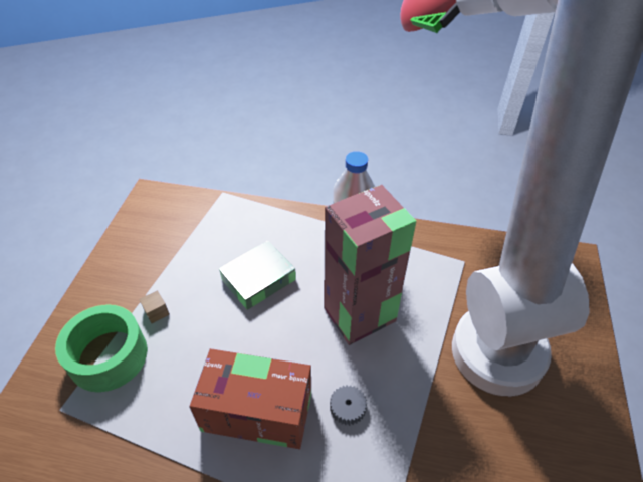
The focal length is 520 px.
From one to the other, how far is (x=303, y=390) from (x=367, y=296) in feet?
0.446

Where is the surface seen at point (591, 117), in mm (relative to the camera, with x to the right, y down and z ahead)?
(223, -102, 430)

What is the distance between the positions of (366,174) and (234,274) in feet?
0.783

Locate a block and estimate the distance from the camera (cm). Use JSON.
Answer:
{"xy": [154, 306], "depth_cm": 71.8}

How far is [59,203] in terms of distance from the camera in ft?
6.359

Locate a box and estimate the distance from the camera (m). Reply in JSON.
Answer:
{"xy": [365, 261], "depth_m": 0.583}

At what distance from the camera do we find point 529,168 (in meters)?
0.489

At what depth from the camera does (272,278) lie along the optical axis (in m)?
0.751

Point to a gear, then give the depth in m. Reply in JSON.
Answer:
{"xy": [343, 402], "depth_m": 0.641}

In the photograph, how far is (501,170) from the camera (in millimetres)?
2068

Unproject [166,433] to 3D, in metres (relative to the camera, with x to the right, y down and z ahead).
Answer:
(-0.188, 0.233, 0.631)

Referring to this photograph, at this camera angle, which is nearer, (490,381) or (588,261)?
(490,381)

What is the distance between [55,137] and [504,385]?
2151 mm

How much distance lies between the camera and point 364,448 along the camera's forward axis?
62.0cm

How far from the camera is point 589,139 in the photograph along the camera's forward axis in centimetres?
44.1

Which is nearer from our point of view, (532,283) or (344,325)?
(532,283)

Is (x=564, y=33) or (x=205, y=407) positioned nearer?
(x=564, y=33)

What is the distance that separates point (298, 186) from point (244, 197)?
1107 millimetres

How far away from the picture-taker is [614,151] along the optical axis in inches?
84.59

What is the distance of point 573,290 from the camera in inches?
22.54
